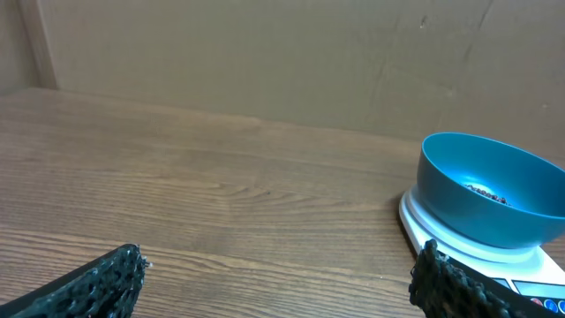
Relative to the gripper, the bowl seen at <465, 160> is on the right.
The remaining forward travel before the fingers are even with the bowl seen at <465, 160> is 28.6cm.
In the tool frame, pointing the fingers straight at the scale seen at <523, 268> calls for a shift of 25.3cm to the right and 16.3cm down.
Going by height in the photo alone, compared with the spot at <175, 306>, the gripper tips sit higher.
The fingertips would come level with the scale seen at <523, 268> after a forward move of 14.8cm.
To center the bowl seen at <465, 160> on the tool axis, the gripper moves 25.3cm to the right and 10.3cm down.
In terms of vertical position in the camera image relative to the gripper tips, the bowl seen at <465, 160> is further up.
